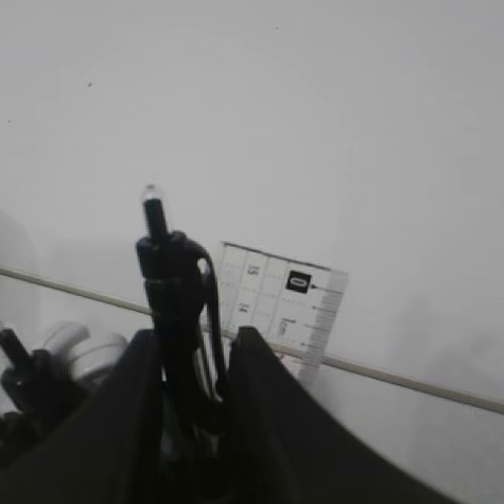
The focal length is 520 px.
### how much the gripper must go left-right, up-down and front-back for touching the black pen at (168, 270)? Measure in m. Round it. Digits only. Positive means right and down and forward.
[-0.01, -0.02, -0.01]

